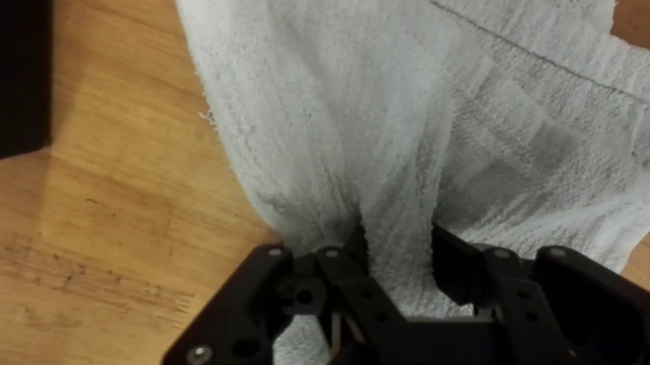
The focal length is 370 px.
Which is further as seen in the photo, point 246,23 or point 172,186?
point 172,186

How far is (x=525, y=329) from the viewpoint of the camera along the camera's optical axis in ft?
0.27

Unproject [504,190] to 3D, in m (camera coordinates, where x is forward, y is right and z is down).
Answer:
(0.155, 0.074, 0.003)

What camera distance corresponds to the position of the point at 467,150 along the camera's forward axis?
15.4 centimetres

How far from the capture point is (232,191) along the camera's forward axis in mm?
168

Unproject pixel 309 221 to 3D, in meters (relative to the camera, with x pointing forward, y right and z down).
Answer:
(0.161, -0.008, 0.016)

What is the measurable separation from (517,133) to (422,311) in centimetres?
8.3

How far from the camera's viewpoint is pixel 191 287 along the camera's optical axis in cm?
18.2

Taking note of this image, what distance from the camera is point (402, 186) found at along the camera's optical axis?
0.15 meters

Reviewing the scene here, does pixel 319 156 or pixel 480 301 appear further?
pixel 319 156

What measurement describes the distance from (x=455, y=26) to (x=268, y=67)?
0.07 metres

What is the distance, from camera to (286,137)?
15.2cm

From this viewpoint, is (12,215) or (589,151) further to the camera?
(12,215)

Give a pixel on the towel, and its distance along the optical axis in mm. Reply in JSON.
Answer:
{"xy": [325, 112], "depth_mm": 149}

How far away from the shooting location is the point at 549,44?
0.474 ft

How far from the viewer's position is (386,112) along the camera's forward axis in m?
0.15

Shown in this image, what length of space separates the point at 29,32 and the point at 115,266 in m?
0.10
